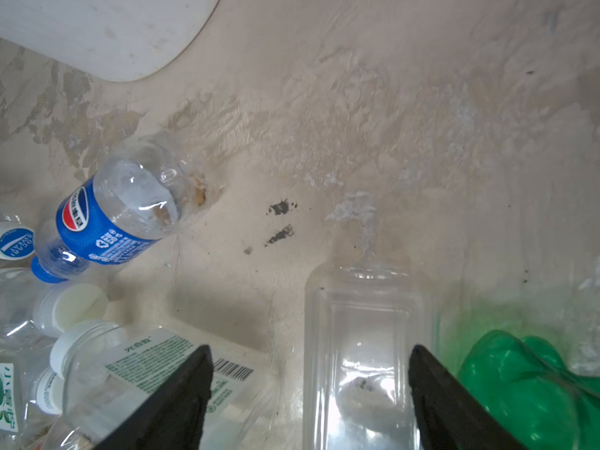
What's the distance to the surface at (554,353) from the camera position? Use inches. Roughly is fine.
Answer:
4 inches.
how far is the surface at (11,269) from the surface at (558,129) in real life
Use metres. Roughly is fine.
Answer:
0.41 metres.
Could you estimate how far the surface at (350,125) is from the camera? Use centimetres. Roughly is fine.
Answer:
16 centimetres.
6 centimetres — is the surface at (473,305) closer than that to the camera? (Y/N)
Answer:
N.
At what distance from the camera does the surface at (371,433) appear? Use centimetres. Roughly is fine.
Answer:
15 centimetres.
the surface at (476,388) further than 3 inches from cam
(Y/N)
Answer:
Y.
